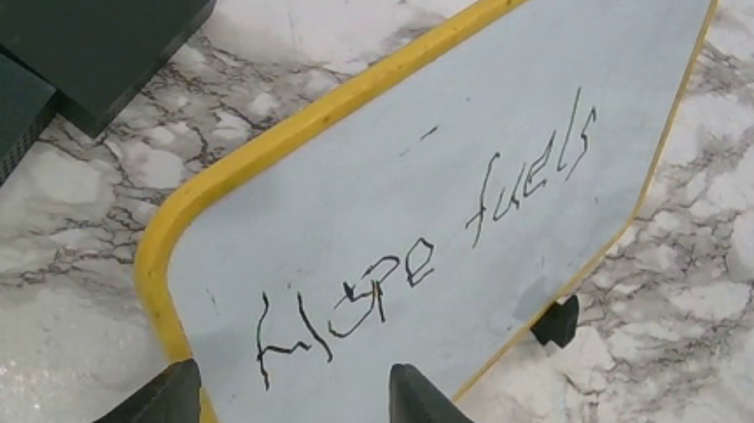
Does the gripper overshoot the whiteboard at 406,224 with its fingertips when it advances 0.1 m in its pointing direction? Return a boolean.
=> true
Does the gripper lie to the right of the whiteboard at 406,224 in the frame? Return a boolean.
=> false
